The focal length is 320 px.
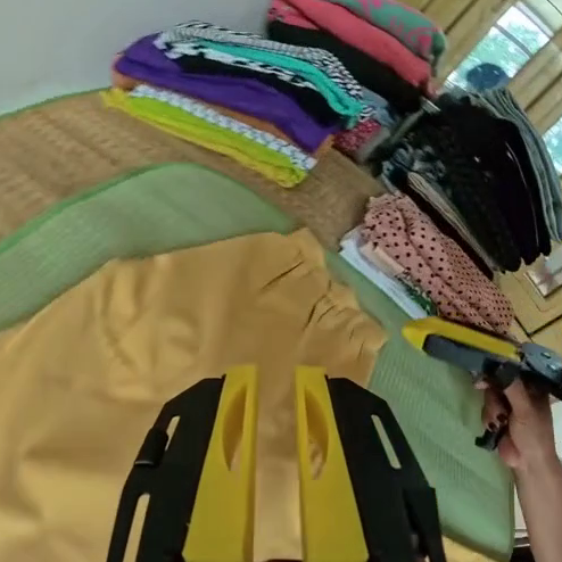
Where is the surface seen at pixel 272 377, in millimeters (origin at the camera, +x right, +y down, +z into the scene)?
(-8, 89, 289)

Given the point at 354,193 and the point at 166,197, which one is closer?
the point at 166,197

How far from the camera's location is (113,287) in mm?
263

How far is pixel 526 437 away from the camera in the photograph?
0.196 metres

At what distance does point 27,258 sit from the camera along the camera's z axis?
0.814 ft

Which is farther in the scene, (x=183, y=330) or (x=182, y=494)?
(x=183, y=330)

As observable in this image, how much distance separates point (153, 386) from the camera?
23.4 cm

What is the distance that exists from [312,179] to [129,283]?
0.420m

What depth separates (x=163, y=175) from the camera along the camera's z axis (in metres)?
0.408

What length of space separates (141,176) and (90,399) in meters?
0.290

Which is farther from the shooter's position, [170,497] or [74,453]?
[74,453]

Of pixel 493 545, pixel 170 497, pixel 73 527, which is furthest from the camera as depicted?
pixel 493 545

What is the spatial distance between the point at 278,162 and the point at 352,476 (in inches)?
20.05

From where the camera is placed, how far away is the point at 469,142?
62.8cm

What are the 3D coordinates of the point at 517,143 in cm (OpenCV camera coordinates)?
(51.0, -34.5, 58.9)

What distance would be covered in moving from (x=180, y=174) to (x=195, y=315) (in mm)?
231

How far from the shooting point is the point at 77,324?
22.7 centimetres

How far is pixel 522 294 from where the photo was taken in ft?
3.677

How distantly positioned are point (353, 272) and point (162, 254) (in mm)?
259

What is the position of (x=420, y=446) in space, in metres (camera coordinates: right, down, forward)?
(0.171, 0.187, 0.324)

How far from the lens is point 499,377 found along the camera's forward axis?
8.14 inches

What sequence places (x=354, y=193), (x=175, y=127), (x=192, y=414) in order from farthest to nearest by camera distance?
(x=354, y=193)
(x=175, y=127)
(x=192, y=414)

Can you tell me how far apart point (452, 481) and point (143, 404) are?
36.7cm
